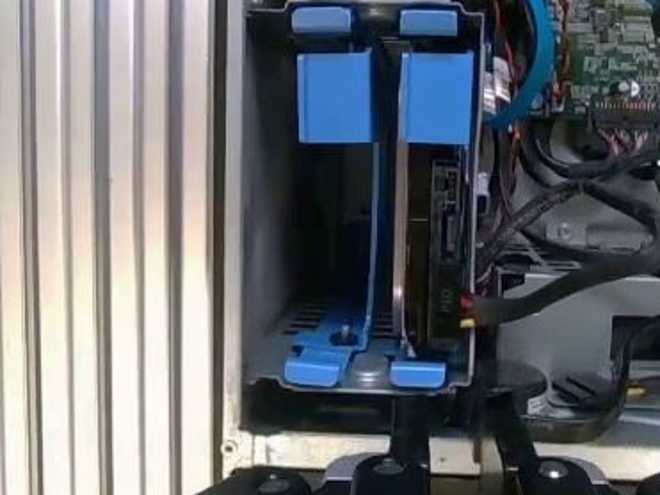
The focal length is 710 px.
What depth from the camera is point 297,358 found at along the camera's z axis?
8.53 inches

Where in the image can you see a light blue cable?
(545, 45)

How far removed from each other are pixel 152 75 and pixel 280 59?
14.6 centimetres

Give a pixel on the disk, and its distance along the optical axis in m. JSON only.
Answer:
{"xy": [438, 227], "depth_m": 0.210}

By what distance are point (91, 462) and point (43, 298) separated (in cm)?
9.1

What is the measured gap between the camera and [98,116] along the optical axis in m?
0.372

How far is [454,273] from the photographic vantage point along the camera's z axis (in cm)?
21.0

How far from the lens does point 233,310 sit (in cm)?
20.4

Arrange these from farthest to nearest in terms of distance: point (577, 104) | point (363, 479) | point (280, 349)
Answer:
1. point (577, 104)
2. point (280, 349)
3. point (363, 479)

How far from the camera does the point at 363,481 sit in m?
0.108

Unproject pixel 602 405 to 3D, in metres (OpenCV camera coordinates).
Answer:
(0.094, 0.055, 0.239)

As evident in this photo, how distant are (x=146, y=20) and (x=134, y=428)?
0.213 metres

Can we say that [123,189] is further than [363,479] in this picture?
Yes

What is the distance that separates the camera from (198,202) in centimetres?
37.1

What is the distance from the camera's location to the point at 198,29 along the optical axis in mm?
362

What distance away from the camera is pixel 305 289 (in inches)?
12.74

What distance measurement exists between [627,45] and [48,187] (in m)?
0.300

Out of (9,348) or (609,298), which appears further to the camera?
(9,348)

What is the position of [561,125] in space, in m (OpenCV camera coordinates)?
(0.112, -0.059, 0.331)
